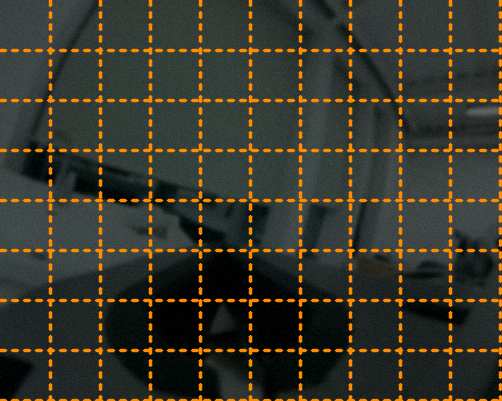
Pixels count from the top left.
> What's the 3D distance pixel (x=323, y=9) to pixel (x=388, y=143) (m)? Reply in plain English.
About 2.07 metres apart.
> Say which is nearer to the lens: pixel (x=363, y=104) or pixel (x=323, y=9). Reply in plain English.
Pixel (x=323, y=9) is the nearer one.
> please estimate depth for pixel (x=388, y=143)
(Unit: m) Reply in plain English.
Pixel (x=388, y=143) sits about 2.63 metres away.
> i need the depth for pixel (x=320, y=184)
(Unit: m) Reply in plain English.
I'd estimate 1.93 metres.
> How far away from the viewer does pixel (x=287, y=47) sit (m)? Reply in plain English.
Close to 1.33 metres.
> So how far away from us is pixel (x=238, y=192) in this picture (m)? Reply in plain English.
Roughly 1.34 metres from the viewpoint.
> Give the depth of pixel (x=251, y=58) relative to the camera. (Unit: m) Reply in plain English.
Roughly 1.15 metres from the viewpoint.
